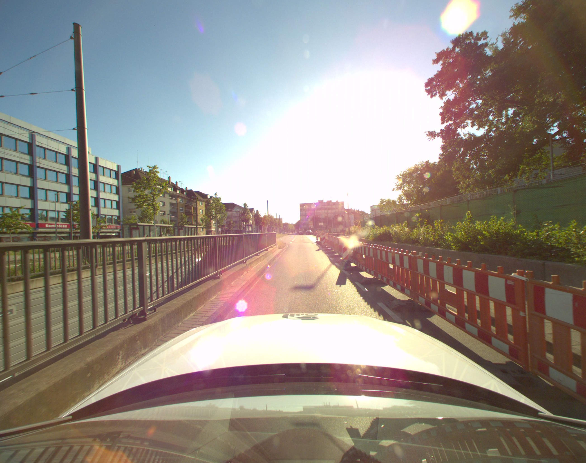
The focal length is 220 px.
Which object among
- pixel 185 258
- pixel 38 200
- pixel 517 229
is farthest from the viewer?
pixel 38 200

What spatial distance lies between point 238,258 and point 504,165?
65.3 ft

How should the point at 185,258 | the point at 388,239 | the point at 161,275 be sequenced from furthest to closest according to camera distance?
the point at 388,239 > the point at 185,258 > the point at 161,275

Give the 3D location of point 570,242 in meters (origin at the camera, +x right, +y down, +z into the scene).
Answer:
(5.36, 0.23, 4.29)

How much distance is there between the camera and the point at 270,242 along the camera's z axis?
1436cm

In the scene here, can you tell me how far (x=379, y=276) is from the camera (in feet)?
20.5

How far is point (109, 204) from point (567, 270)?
65.2 metres

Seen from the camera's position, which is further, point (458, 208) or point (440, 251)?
point (458, 208)

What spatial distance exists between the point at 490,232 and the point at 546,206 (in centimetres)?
242

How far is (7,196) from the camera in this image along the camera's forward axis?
3074 cm

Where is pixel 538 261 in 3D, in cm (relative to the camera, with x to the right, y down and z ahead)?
(515, 66, 467)

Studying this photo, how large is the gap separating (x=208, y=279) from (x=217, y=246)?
80 centimetres

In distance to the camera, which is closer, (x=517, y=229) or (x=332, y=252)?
(x=517, y=229)

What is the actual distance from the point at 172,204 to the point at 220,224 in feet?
73.7

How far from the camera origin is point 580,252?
383 centimetres

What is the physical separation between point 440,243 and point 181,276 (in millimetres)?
8644

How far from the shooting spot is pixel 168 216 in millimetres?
67650

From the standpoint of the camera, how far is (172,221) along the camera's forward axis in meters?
71.6

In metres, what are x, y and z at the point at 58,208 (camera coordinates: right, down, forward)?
(-40.13, -3.56, 36.85)

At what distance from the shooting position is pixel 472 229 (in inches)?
278

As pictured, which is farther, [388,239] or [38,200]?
[38,200]

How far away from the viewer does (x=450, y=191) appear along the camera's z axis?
42037 millimetres

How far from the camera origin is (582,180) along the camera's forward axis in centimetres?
593
